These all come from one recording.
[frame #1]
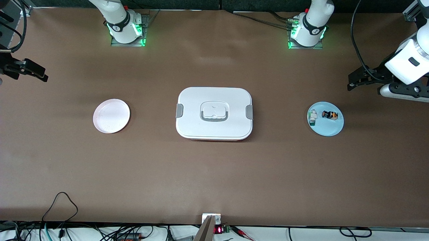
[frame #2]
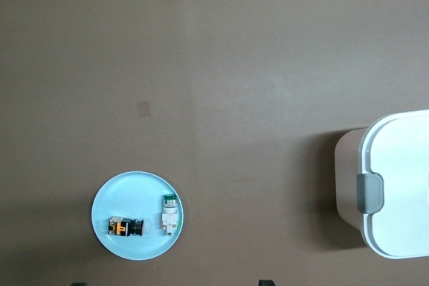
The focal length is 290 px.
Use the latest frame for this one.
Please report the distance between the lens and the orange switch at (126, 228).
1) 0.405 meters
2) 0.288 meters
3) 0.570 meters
3) 0.570 meters
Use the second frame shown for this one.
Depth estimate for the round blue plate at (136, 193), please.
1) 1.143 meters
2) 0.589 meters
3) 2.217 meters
2) 0.589 meters
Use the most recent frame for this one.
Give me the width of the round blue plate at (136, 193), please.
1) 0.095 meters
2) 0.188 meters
2) 0.188 meters
